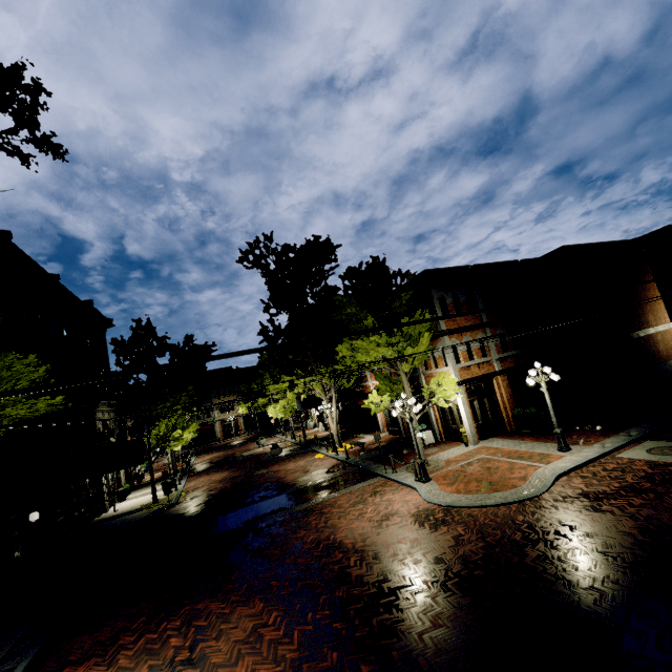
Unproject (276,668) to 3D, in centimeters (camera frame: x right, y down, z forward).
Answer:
(-110, 618, 625)

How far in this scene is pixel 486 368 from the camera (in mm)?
19000

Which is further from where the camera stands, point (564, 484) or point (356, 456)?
point (356, 456)

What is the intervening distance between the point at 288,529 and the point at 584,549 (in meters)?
9.18

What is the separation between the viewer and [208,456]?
40.0 metres

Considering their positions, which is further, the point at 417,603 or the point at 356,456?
the point at 356,456

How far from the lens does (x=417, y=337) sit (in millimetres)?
16578

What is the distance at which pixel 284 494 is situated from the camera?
17234 millimetres

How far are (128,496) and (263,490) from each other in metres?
14.2

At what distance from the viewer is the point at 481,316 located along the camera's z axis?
19531 millimetres

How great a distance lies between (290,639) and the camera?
689cm

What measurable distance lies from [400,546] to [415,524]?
1.31m

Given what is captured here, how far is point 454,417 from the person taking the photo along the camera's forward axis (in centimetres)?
1925

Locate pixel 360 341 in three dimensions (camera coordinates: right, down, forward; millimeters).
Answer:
(1114, 261, 15164)

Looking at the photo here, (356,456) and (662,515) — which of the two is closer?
(662,515)

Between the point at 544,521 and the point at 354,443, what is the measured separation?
1458cm

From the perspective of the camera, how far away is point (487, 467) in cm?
1380

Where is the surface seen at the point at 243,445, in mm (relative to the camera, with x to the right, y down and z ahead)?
(-11754, 13879, 42500)

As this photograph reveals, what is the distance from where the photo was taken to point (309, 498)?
15617 mm

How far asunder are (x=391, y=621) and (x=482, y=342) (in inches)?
616

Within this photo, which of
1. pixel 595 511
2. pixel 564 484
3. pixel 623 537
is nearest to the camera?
pixel 623 537

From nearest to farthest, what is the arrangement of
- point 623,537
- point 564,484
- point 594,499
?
point 623,537
point 594,499
point 564,484

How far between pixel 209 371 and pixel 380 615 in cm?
5759
